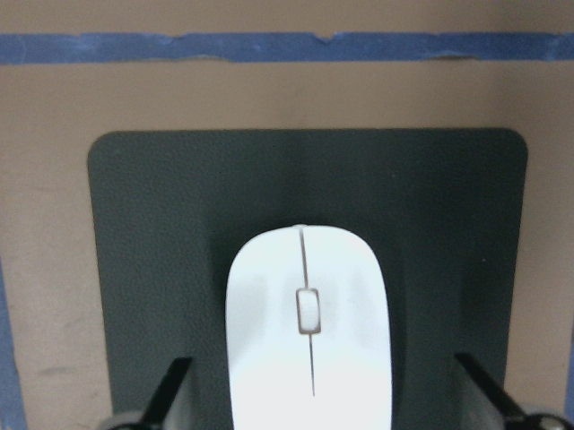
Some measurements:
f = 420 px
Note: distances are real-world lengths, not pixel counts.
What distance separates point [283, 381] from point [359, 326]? Somewhere around 3.4 centimetres.
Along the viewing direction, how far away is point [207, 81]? Maybe 14.9 centimetres.
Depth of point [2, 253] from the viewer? Estimated at 15.4 centimetres.
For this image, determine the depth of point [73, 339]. Its depth is about 16.2 centimetres.
